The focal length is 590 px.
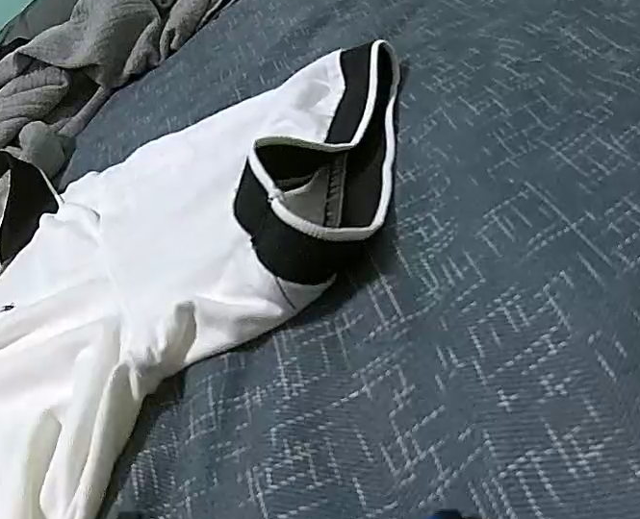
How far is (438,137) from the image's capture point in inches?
8.24

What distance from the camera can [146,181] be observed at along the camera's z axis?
0.28 meters

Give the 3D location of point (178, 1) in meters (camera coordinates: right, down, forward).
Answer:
(-0.156, -0.306, 0.627)

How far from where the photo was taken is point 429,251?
17.0cm

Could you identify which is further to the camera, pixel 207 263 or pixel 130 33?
pixel 130 33

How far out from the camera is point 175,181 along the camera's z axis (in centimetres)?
26.8

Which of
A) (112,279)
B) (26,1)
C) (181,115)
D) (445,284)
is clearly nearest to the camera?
(445,284)

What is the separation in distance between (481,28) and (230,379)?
195 mm

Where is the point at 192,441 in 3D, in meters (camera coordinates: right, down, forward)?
(-0.037, 0.052, 0.162)

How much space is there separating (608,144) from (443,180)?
0.06 meters

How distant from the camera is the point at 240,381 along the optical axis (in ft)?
0.56

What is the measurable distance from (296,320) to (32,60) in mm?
587

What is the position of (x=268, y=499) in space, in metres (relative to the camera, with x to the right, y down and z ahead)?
(-0.012, 0.057, 0.133)

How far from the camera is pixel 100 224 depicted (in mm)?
282

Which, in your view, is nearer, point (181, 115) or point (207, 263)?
point (207, 263)

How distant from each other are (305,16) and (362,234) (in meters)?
0.31

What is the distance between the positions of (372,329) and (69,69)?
57.8 centimetres

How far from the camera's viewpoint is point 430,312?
0.15m

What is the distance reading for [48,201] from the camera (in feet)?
1.36

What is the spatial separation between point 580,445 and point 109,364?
15.1 centimetres

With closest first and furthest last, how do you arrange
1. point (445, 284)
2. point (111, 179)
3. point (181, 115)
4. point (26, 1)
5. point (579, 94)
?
1. point (445, 284)
2. point (579, 94)
3. point (111, 179)
4. point (181, 115)
5. point (26, 1)

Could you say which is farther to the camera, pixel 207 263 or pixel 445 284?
pixel 207 263

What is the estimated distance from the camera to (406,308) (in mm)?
158
